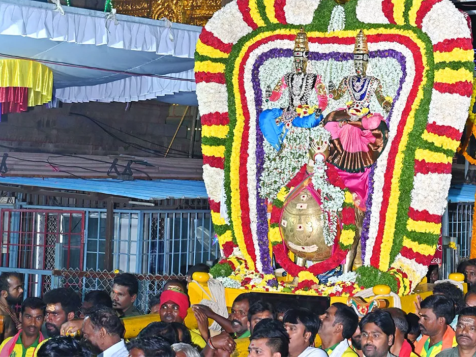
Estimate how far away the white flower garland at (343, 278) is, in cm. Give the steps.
Edge pixels: (328, 280), (356, 276)
Actual size ≈ 25.9 cm
Apparent size = sqrt((356 - 328)^2 + (280 - 276)^2) = 28 px
Focal length ≈ 1030 px
Depth = focal length * actual size / apparent size = 1030 * 25.9 / 28 = 952.8 cm
